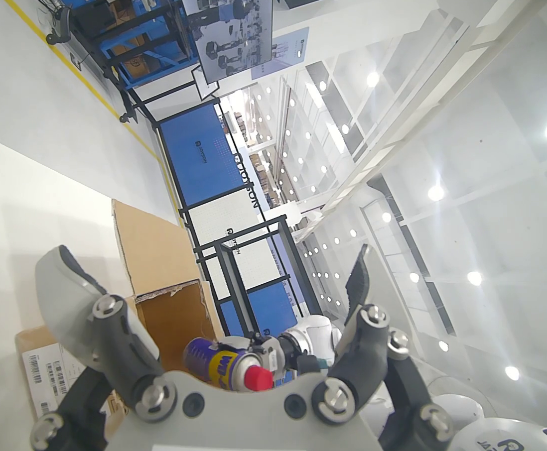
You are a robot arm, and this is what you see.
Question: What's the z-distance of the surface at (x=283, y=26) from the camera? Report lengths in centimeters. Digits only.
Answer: 319.1

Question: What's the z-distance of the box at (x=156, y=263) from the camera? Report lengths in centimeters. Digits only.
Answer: 32.8

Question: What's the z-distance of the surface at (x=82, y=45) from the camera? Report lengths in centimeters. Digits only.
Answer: 186.5

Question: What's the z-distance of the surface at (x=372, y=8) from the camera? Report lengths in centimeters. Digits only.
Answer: 343.3

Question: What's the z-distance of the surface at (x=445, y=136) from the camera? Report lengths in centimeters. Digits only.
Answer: 462.9

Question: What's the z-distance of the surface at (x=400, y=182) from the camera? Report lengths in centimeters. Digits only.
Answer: 530.4

